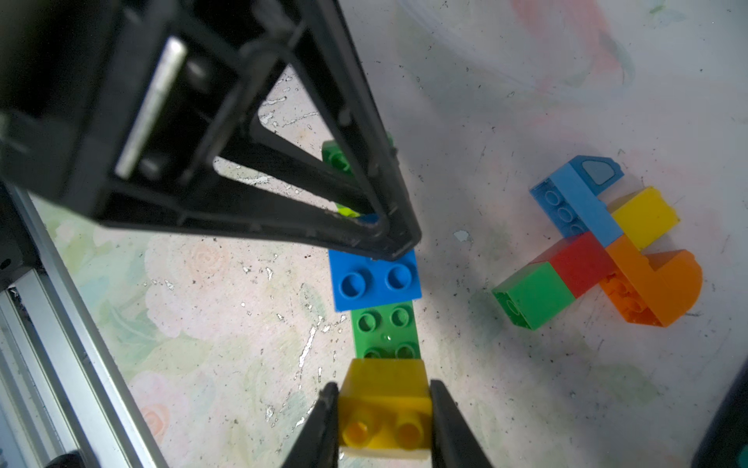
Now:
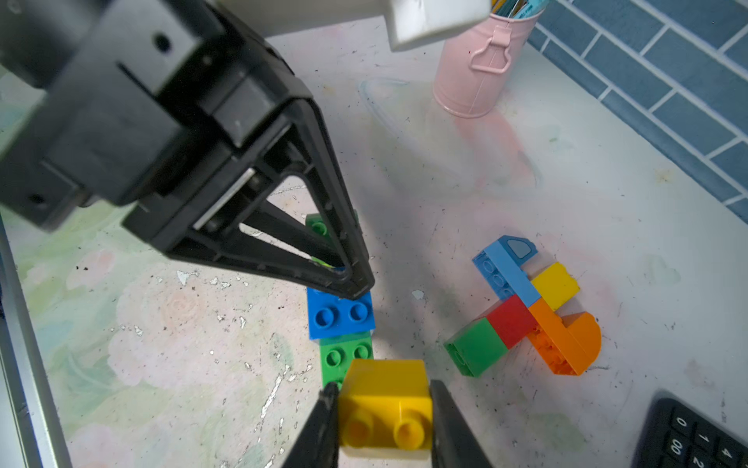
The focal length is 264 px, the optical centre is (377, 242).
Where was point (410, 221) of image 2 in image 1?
[451, 146]
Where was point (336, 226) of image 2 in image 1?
[360, 154]
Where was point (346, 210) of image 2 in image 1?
[376, 126]
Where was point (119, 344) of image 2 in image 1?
[155, 299]
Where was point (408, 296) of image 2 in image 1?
[449, 238]
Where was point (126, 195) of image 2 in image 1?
moved
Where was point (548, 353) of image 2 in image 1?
[622, 300]
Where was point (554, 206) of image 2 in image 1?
[647, 110]
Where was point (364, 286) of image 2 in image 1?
[406, 242]
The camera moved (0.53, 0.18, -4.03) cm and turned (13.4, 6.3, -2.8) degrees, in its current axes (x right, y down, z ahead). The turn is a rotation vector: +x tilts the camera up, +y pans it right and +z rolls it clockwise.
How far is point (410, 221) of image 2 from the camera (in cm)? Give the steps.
Same point in image 1: (451, 146)
Lens distortion: small
Without the rotation = (451, 146) rotated by (-13.4, -6.3, 2.8) degrees = (420, 216)
Disparity in x = 420 - 410 = 10 px
Pixels from centre = 420 - 377 = 43 px
Depth = (focal length * move right - pixels from centre * move ahead) / disparity = (264 * 0.53 - 43 * (-4.03)) / 10 = (139.92 - (-173.29)) / 10 = 313.21 / 10 = 31.3 cm
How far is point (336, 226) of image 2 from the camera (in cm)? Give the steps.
Same point in image 1: (360, 154)
Lens distortion: small
Without the rotation = (360, 154) rotated by (-13.4, -6.3, 2.8) degrees = (335, 217)
Disparity in y = 217 - 226 = -9 px, too small to triangulate
Estimated depth: about 10.5 cm
